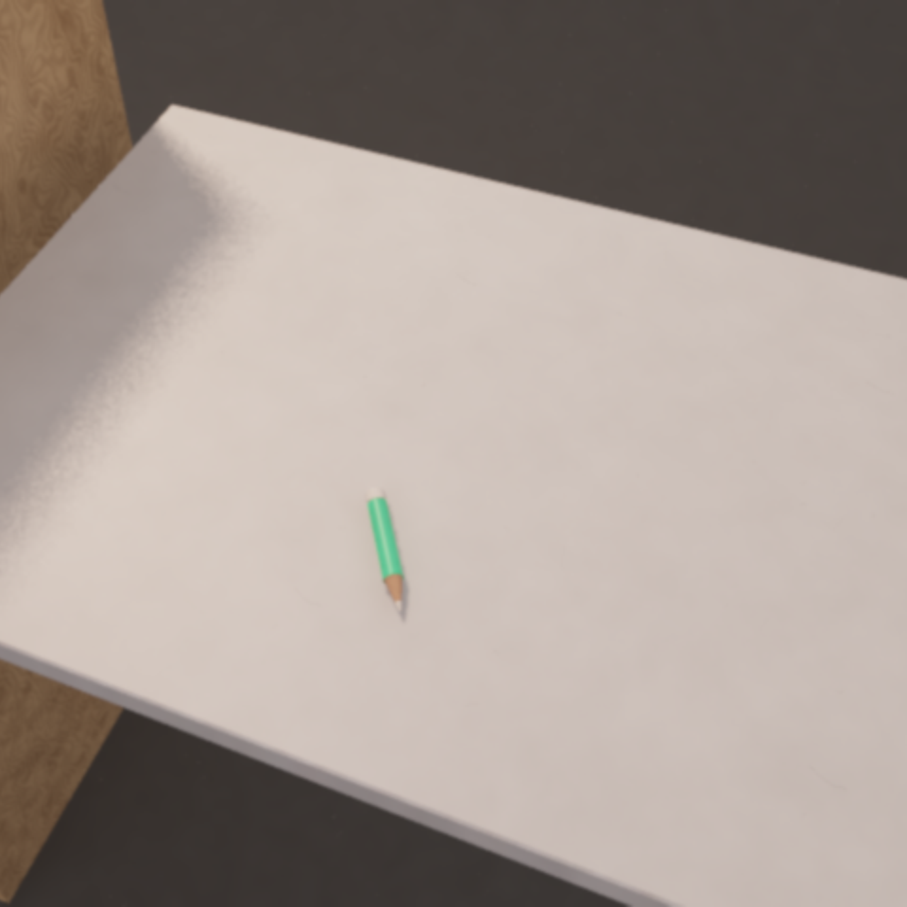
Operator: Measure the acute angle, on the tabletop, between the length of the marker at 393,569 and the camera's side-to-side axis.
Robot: 77°
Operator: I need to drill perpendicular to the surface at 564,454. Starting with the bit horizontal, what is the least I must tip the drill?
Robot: 90°
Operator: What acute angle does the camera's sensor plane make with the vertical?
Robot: 51°
